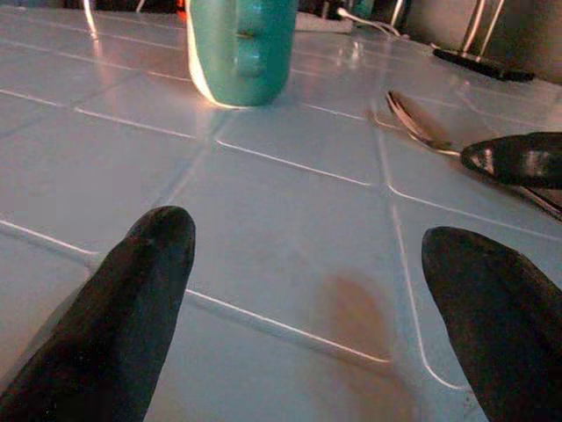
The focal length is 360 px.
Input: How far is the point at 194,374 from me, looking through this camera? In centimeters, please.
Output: About 9.9 centimeters
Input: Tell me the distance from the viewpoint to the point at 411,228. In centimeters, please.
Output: About 17.0 centimeters
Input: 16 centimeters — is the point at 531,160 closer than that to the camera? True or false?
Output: False
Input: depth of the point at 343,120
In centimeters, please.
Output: About 27.2 centimeters
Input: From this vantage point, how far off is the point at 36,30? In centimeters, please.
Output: About 39.8 centimeters
